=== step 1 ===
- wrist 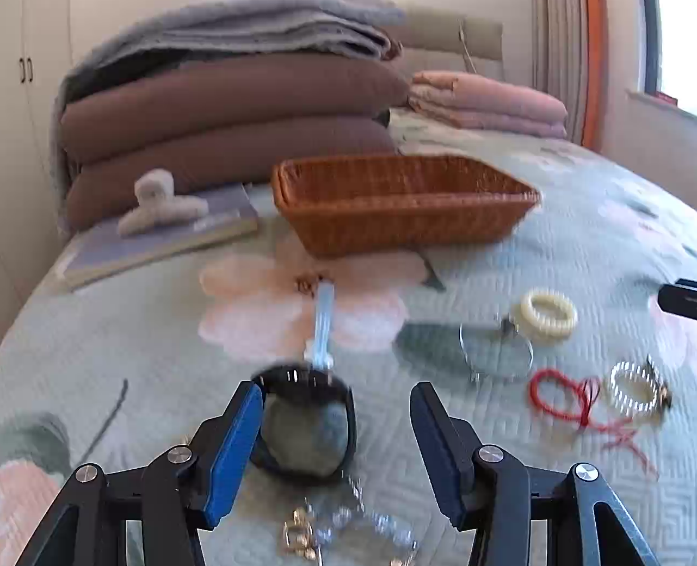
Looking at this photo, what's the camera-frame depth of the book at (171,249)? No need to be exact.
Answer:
Approximately 351 millimetres.
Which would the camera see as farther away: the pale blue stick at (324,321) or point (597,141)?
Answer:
I'd go with point (597,141).
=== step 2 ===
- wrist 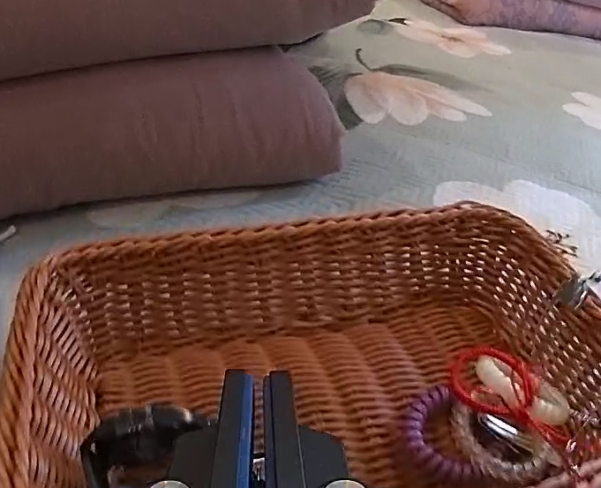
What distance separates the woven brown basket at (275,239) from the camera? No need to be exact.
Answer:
It's about 291 millimetres away.
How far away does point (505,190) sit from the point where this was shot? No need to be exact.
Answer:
About 471 millimetres.
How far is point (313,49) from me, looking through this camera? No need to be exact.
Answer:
Close to 752 millimetres.
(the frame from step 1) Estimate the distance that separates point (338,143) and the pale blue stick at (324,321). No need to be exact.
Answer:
About 399 millimetres, straight-line.
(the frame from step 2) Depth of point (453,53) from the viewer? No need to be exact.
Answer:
It's roughly 803 millimetres from the lens.
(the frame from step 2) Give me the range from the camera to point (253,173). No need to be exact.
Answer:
415 millimetres from the camera.
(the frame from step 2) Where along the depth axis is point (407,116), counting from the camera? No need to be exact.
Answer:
583 millimetres from the camera.
